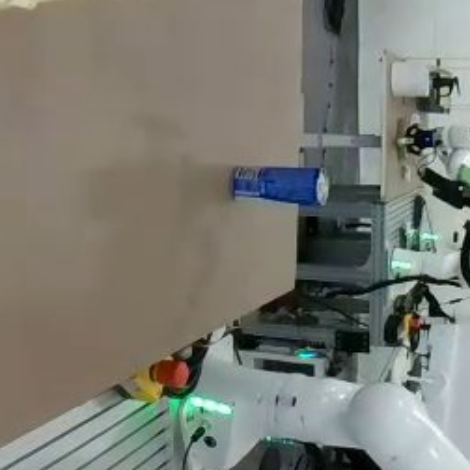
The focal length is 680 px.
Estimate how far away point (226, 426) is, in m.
1.090
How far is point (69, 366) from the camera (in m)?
0.635
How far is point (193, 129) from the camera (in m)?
0.834
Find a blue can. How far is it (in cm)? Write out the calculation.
Pixel: (267, 183)
Edges: (233, 183), (328, 187)
Span in the image = √((328 − 233)² + (187 − 183)²) = 95 px
True span ≈ 13.6 cm
Distance from the camera = focal length × true span / span in the image = 680 × 13.6 / 95 = 97.3 cm
